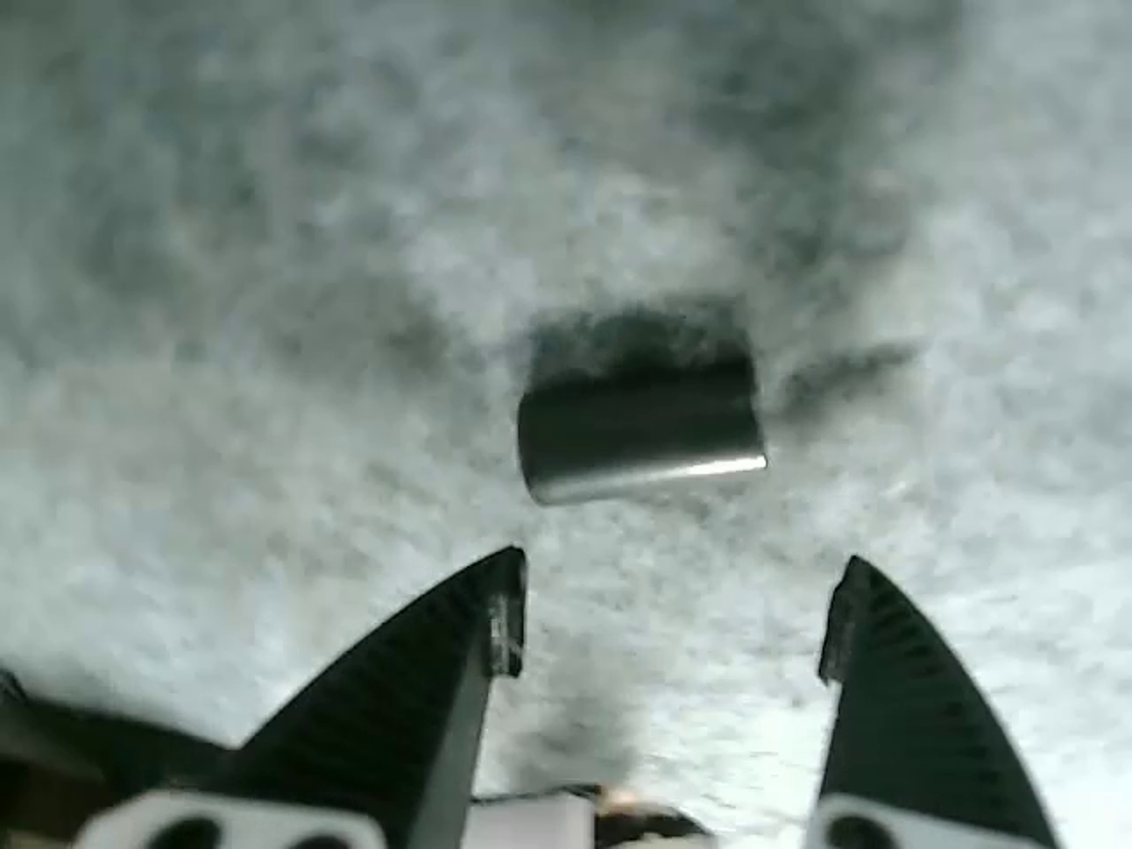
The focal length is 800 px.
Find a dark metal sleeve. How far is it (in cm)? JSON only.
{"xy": [641, 430], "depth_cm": 11.9}
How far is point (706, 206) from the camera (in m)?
0.098
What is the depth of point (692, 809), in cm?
24.6
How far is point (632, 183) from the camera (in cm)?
9.6
